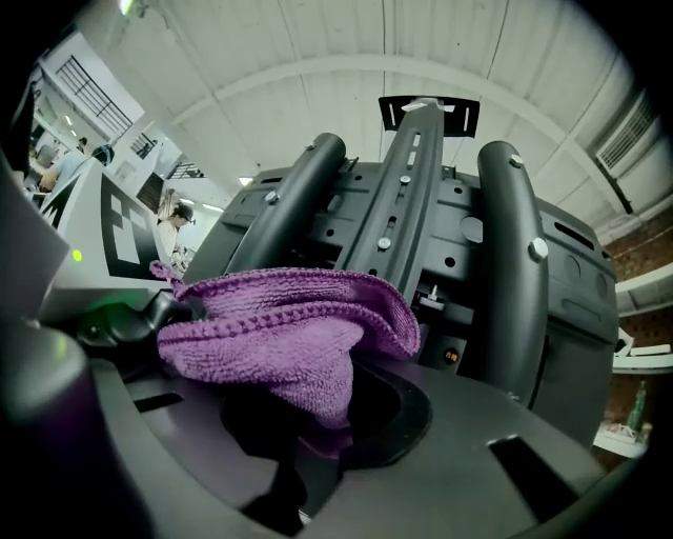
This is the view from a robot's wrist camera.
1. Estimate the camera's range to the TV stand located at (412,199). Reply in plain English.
The TV stand located at (412,199) lies at roughly 150 mm from the camera.
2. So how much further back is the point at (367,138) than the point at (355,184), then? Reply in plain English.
The distance from the camera to the point at (367,138) minus the distance to the point at (355,184) comes out to 1154 mm.
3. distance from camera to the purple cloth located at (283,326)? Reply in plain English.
The purple cloth located at (283,326) is at a depth of 63 mm.
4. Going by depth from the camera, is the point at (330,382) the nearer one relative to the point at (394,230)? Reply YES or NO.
YES
